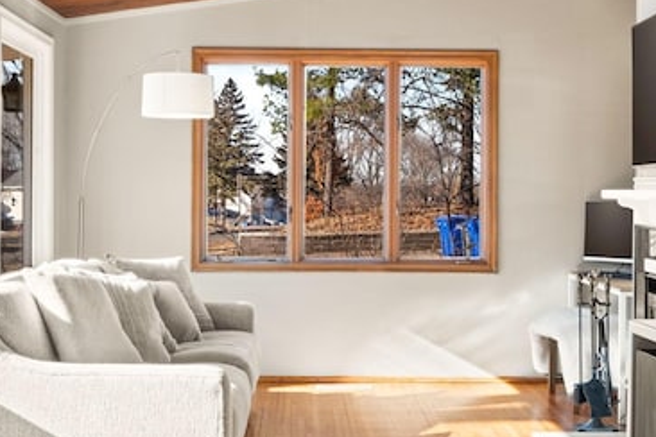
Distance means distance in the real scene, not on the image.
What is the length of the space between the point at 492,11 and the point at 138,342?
3639 mm

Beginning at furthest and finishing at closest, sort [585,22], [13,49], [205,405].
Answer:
[585,22]
[13,49]
[205,405]

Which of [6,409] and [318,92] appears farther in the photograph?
[318,92]

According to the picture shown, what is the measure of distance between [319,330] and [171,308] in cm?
172

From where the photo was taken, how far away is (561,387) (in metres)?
6.64

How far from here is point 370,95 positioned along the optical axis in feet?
22.4

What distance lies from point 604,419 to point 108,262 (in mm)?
3000

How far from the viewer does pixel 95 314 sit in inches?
160

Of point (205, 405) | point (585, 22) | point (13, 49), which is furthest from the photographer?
point (585, 22)

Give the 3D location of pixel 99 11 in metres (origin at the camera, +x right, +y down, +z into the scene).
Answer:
(-1.53, -1.38, 6.61)

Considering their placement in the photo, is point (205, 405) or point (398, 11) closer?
point (205, 405)

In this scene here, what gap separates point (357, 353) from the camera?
6.78 m

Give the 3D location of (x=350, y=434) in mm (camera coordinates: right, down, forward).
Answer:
(119, 1154, 5363)

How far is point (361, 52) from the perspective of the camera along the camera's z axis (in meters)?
6.74

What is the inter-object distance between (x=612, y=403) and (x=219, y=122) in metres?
3.09

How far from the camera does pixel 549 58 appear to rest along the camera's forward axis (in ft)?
22.3

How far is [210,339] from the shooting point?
17.5 feet

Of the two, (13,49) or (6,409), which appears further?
(13,49)

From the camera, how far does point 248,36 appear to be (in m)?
6.72

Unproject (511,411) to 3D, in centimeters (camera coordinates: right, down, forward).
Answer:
(109, 115, 600)

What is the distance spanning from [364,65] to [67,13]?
2.01 m

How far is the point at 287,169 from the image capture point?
6.80 meters

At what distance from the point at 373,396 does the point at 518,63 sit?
96.1 inches
